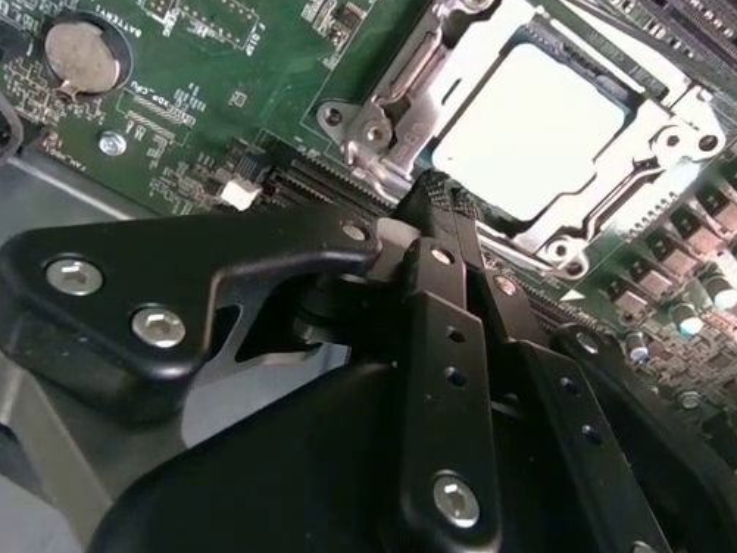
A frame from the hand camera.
Q: Seen from the camera, which is farther off, the green motherboard at column 224, row 118 or the cpu cover at column 480, row 8? Tell me briefly.
A: The green motherboard, I'd say.
Q: Seen from the camera, which is farther off, the coin cell battery at column 83, row 58 or the surface at column 684, row 328? Tell me briefly.
A: The surface at column 684, row 328, I'd say.
Q: Seen from the camera, which is farther off, the surface at column 684, row 428 or the surface at column 397, row 69? Tell me briefly.
A: The surface at column 397, row 69, I'd say.
Q: Seen from the camera, which is farther off, the surface at column 703, row 494 or the surface at column 375, row 77? Tell me briefly.
A: The surface at column 375, row 77, I'd say.
Q: Seen from the camera, which is farther off, the surface at column 677, row 406 or the surface at column 180, row 371? Tell me briefly.
A: The surface at column 677, row 406, I'd say.
Q: So how far is the cpu cover at column 480, row 8 from the coin cell battery at column 83, row 58? Tell me briefly.
A: They're about 10.7 cm apart.
Q: What's the spatial distance between the green motherboard at column 224, row 118 and the surface at column 703, row 494? Tell me briefly.
A: I get 14.9 cm.
Q: dist the surface at column 397, row 69 to the surface at column 677, row 406? Tell me briefly.
A: That's roughly 17.5 cm.
